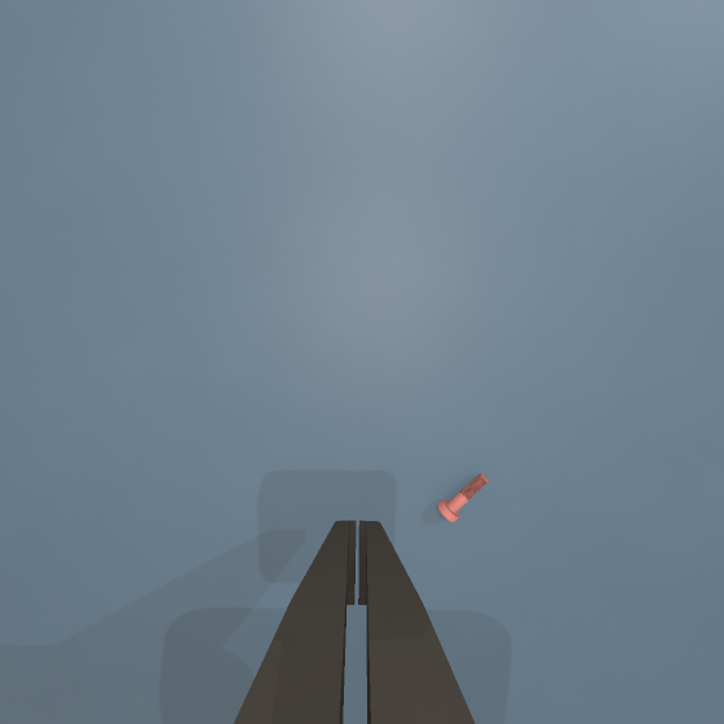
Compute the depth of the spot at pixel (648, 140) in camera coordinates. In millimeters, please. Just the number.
154

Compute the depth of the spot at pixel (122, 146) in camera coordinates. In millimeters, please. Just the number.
155

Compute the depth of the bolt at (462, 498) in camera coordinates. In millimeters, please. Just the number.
183

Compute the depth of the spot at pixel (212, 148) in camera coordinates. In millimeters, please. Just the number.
155

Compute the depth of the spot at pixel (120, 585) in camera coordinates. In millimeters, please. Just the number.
203

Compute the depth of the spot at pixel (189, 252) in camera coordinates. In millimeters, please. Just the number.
164

